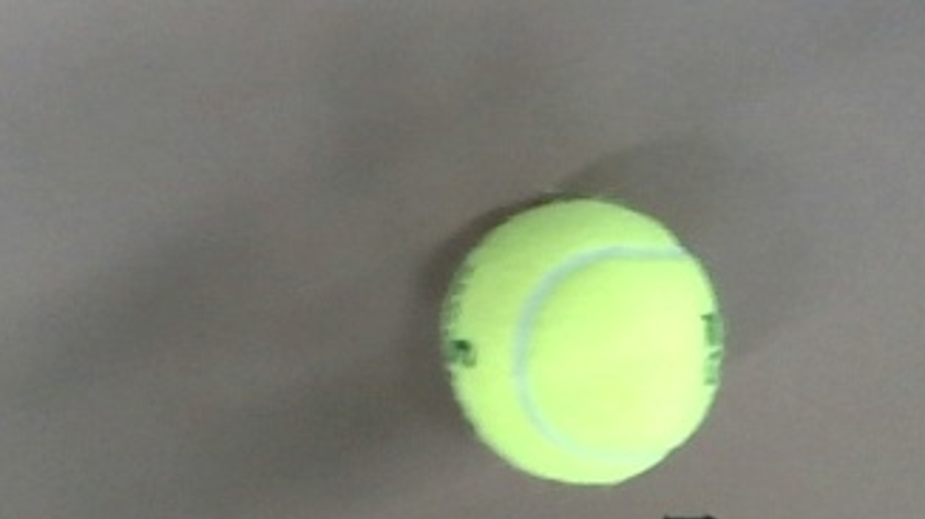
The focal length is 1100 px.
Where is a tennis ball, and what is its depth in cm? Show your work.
Position in the image: (580, 307)
Endpoints: (583, 199), (583, 483)
Size in the image = 483 - 199 = 284 px
Real size ≈ 6.7 cm
Distance = focal length * real size / size in the image = 1100 * 6.7 / 284 = 26.0 cm
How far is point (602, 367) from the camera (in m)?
0.246
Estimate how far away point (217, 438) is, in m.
0.318
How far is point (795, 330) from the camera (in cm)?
30.4
